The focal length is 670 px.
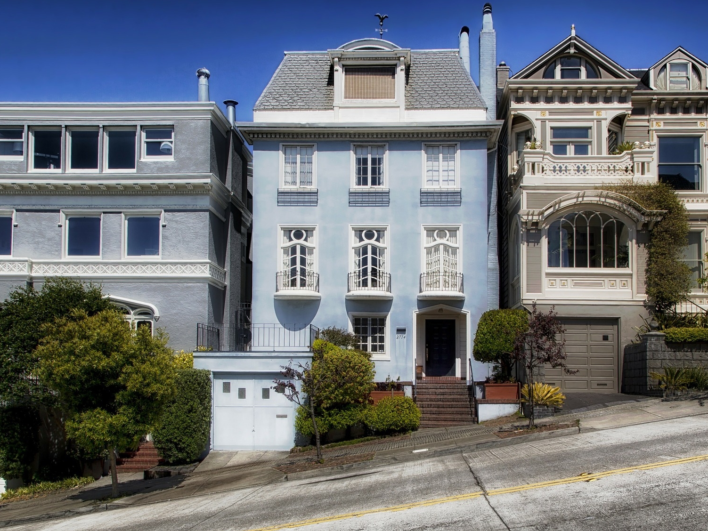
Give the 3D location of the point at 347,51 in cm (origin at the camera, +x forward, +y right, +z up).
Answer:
(2429, -21, 763)

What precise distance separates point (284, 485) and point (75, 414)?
5422 mm

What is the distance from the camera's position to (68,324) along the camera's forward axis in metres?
16.5

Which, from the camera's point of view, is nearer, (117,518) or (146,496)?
(117,518)

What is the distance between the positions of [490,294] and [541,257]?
234 cm

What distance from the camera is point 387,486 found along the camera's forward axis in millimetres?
12824

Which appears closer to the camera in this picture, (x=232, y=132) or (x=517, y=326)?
(x=517, y=326)

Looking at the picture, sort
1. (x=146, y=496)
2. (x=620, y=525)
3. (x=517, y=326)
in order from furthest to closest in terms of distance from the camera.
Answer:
(x=517, y=326) > (x=146, y=496) > (x=620, y=525)

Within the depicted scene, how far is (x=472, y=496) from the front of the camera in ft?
36.1

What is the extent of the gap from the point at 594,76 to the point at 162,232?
16410 millimetres

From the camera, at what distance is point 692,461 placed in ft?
37.4

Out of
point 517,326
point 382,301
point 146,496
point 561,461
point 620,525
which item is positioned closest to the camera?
point 620,525

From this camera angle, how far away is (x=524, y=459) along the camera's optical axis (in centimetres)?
1342

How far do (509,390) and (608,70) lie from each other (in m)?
12.2

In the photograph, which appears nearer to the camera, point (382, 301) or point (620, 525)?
point (620, 525)

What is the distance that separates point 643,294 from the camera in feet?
70.5

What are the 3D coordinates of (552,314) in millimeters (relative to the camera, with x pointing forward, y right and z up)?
(17421, 5164, -1271)

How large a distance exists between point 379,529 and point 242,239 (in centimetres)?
1921

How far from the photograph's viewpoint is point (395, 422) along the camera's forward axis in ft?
63.3

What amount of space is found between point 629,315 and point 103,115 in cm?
1928

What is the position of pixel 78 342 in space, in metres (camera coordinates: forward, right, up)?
(15.77, -6.40, -1.80)

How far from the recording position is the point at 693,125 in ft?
79.0

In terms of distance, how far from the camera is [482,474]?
12597mm
